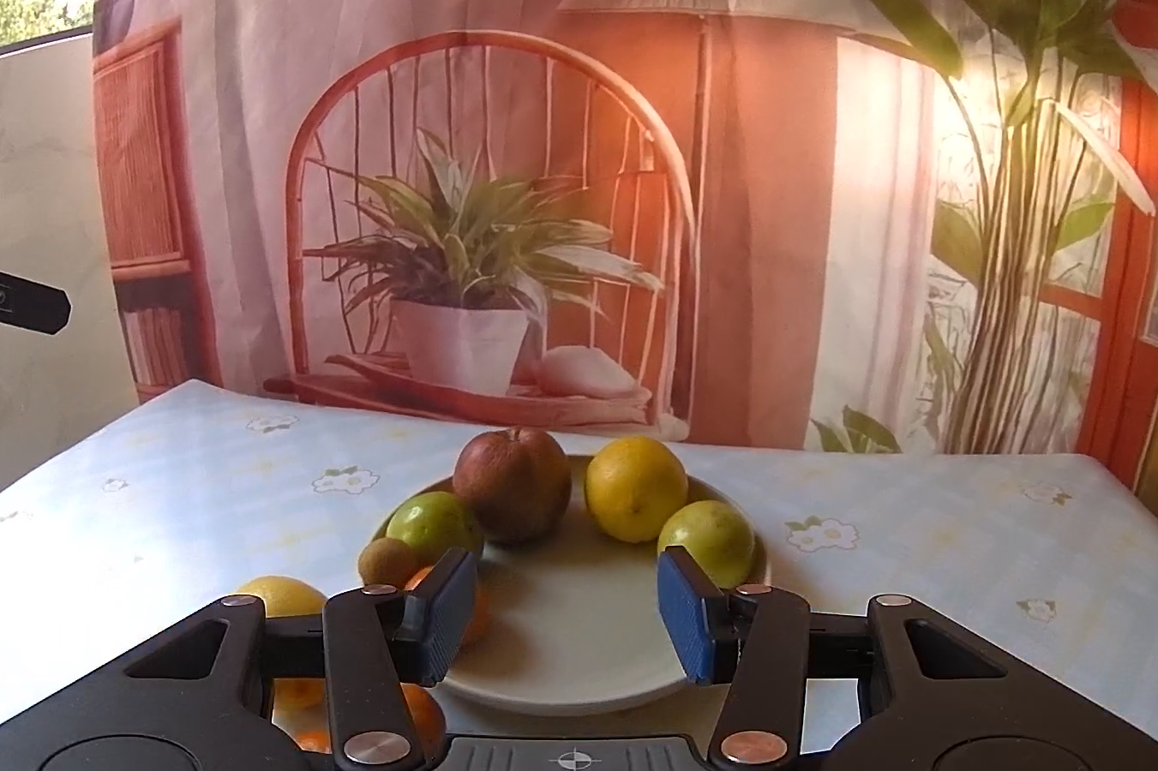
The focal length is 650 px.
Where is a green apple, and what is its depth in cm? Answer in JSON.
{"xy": [713, 532], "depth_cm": 28.6}
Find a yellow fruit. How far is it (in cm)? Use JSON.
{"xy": [637, 478], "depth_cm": 32.3}
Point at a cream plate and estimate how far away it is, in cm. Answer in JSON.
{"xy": [575, 641], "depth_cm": 27.6}
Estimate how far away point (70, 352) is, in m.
0.810
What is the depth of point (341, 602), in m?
0.091
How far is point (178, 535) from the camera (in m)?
0.348
